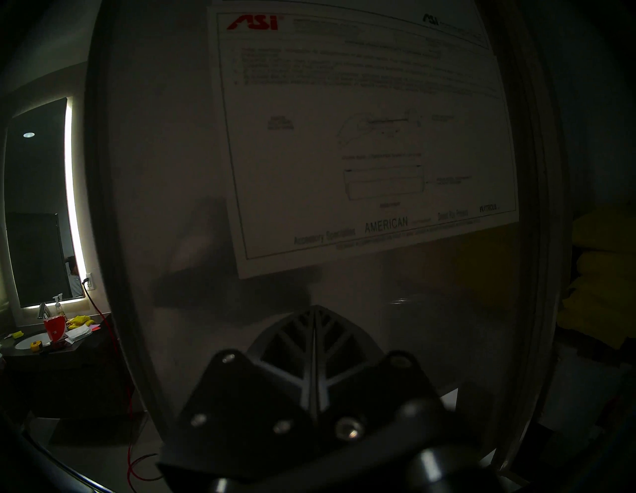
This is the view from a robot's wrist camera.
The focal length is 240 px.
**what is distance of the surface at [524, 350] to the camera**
21.0 centimetres.

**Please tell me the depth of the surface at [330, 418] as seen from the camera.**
5.3 centimetres.

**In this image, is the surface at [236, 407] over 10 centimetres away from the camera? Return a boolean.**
False

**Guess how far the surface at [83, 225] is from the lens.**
137.0 centimetres.

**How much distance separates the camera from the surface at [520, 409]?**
20.4 centimetres.

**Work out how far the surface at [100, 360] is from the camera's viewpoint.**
141.2 centimetres.

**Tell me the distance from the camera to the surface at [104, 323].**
140.3 centimetres.

